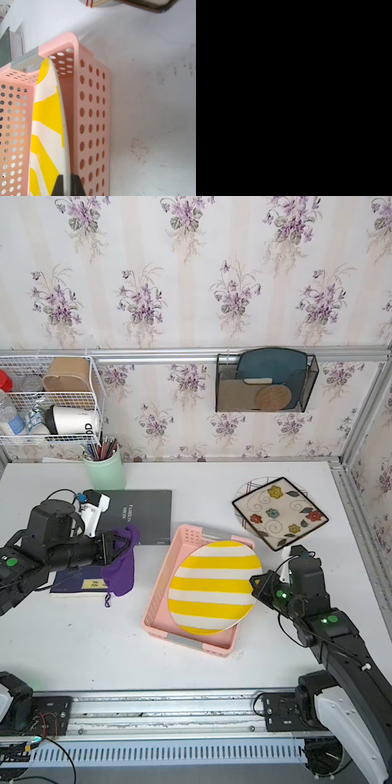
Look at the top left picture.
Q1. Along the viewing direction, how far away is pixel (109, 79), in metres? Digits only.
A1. 0.194

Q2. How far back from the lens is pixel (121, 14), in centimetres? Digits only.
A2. 20.3

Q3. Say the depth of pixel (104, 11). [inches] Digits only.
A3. 8.6

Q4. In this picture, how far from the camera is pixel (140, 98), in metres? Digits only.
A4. 0.177

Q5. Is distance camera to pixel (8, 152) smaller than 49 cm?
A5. Yes

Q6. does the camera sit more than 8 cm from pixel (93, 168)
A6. Yes

